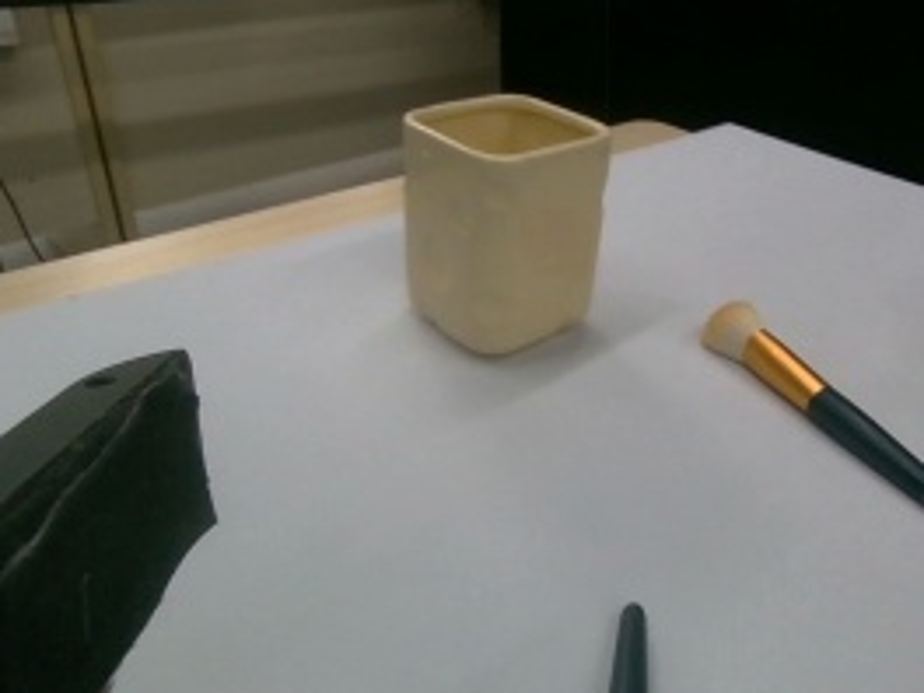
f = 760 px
The width of the cream square cup is 0.09 m.
The object referred to as the cream square cup is roughly 0.14 m long.
The cream square cup at pixel column 523, row 208 lies at a distance from the small brush at pixel column 733, row 334 of about 0.13 m.
